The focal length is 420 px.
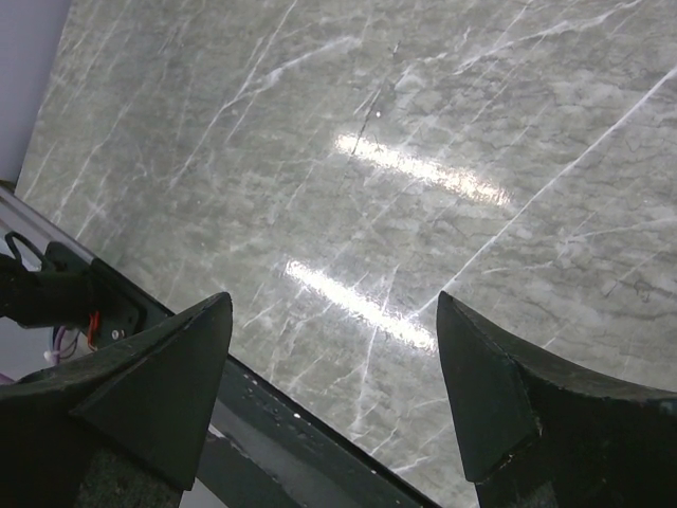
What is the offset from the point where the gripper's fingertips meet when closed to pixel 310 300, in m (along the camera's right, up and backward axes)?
(-0.027, -0.024, -0.215)

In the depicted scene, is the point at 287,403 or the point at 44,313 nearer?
the point at 287,403

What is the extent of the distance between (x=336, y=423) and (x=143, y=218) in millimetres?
313

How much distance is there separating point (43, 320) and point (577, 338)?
0.49 metres

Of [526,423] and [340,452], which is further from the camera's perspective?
[340,452]

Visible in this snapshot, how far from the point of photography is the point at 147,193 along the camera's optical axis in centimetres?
46.9

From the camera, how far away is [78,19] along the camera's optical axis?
555mm

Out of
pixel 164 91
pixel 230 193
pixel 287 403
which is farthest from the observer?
pixel 164 91

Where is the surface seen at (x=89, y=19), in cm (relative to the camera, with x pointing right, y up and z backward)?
(-34.1, 30.7, -54.4)

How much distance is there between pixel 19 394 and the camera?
0.199 feet

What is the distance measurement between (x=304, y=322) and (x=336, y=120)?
179 mm

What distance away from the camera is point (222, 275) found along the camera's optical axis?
411mm

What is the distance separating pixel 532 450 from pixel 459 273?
24.3 cm

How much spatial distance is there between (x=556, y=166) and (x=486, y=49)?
0.10m

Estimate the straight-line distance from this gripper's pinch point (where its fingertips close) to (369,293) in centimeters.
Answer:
19.2

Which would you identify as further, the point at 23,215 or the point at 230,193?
the point at 23,215

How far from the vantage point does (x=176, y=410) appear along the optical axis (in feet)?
0.34

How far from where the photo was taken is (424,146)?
32.6 cm

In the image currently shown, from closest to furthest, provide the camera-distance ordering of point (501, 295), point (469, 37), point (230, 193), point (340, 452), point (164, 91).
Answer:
point (501, 295) < point (469, 37) < point (340, 452) < point (230, 193) < point (164, 91)

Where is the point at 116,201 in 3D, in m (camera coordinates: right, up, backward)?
(-0.275, 0.060, -0.493)

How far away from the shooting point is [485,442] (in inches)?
3.74

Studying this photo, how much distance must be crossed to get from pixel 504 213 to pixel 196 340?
24.3cm

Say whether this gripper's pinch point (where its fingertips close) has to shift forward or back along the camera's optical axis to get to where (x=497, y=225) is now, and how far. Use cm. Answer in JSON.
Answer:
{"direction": "forward", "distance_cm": 14.8}

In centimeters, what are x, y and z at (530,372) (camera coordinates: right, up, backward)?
(3.5, -2.3, -7.8)

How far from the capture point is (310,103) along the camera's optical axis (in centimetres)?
37.7

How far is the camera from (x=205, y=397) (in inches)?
4.82

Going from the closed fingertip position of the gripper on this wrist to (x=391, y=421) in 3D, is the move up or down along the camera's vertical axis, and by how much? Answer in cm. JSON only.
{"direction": "down", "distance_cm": 11.4}
